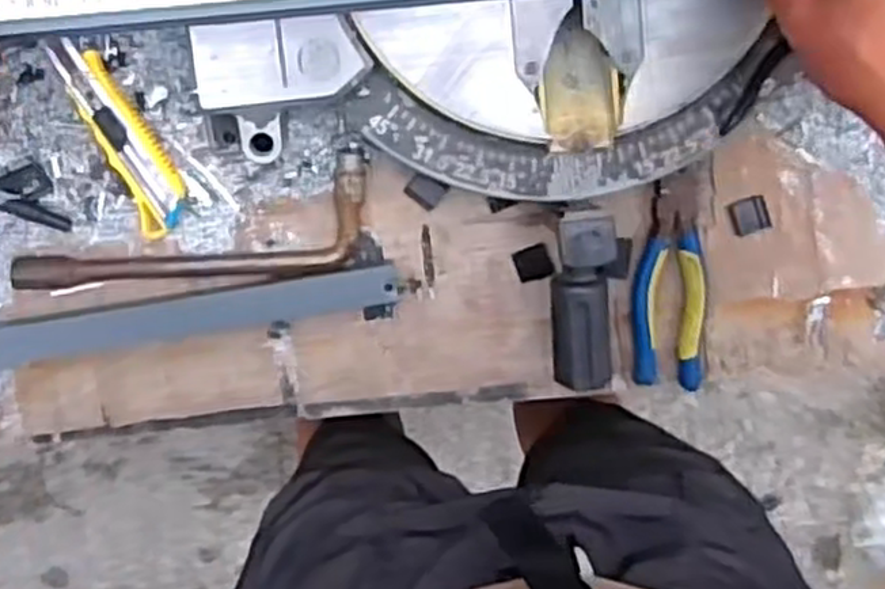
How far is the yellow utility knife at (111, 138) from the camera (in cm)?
63.9
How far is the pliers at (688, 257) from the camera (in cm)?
66.6
